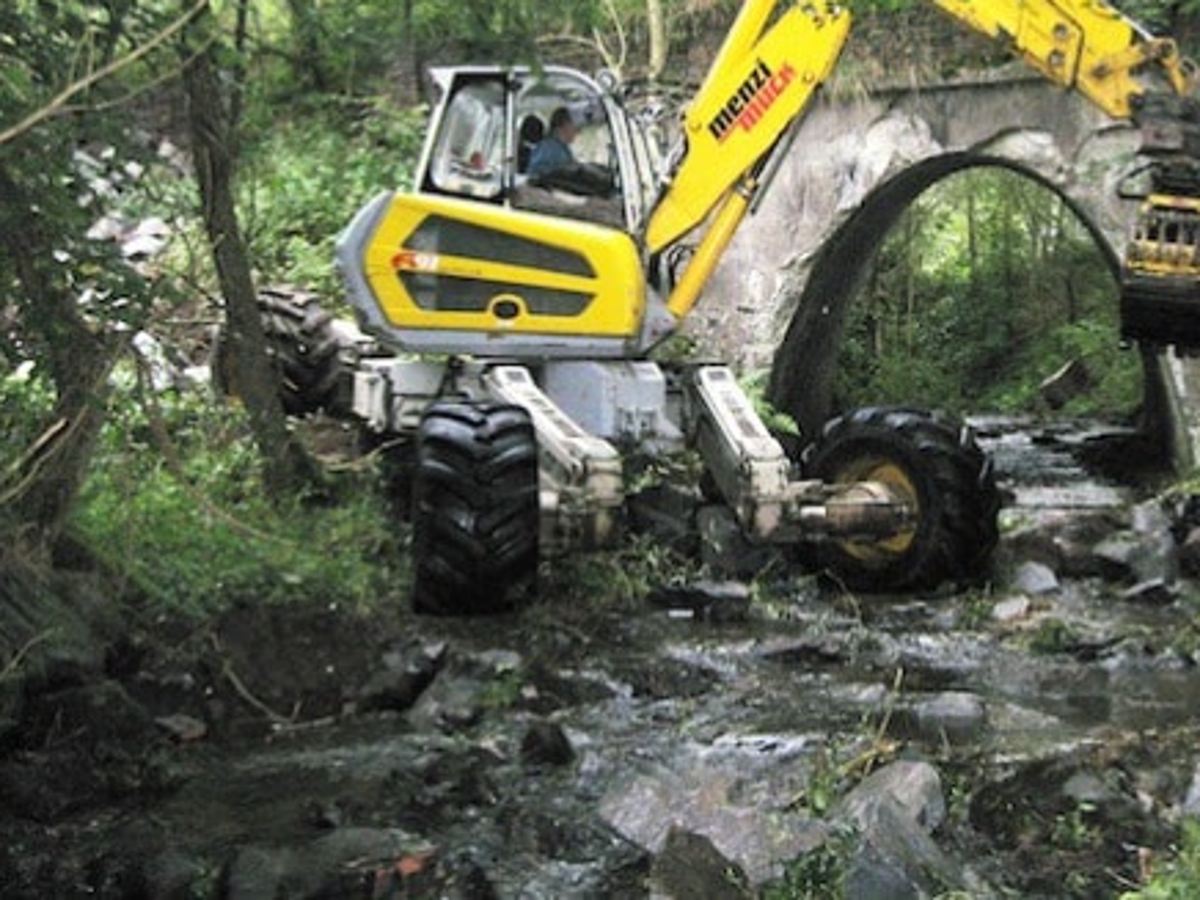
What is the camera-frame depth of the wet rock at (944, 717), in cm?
618.8
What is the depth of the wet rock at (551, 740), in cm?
574.8
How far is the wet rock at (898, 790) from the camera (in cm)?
490.2
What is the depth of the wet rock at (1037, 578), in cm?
904.7
